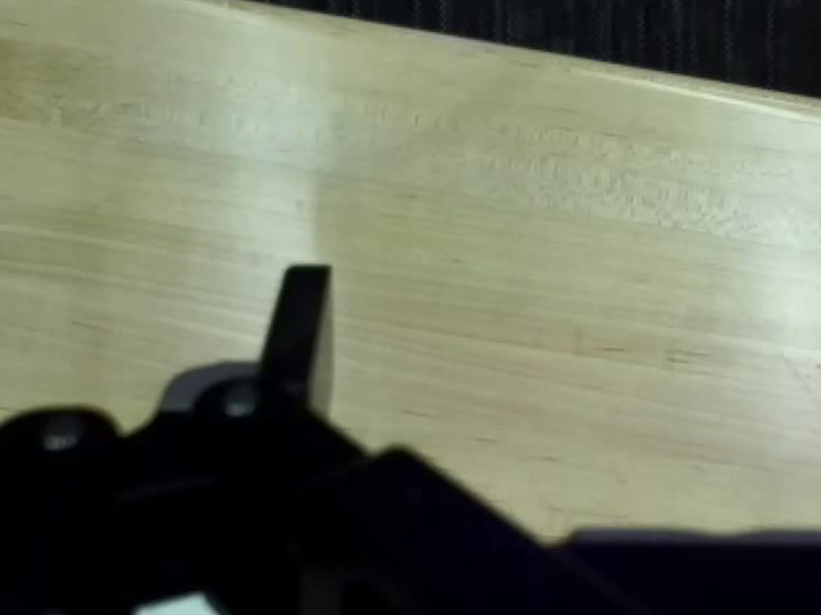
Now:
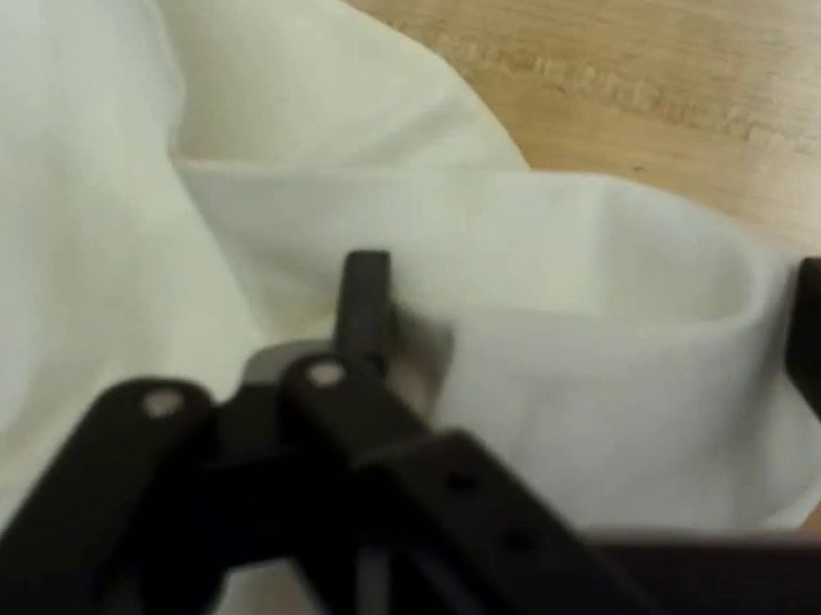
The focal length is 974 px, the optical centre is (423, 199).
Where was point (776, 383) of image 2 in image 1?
out of view
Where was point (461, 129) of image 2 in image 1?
out of view
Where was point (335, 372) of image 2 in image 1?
on the gripper
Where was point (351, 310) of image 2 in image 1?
on the gripper
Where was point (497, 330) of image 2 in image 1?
out of view
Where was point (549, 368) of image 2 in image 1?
out of view
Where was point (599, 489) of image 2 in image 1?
out of view
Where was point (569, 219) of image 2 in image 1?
out of view
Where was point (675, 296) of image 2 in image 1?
out of view
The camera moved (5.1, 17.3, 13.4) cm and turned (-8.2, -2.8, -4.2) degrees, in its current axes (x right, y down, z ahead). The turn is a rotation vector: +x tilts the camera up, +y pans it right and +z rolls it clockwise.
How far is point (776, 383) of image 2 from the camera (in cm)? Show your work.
In image 1: out of view, so can't triangulate
Depth by eye ≈ 17.6 cm
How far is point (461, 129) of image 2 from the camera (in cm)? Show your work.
In image 1: out of view, so can't triangulate
Depth by eye ≈ 22.6 cm
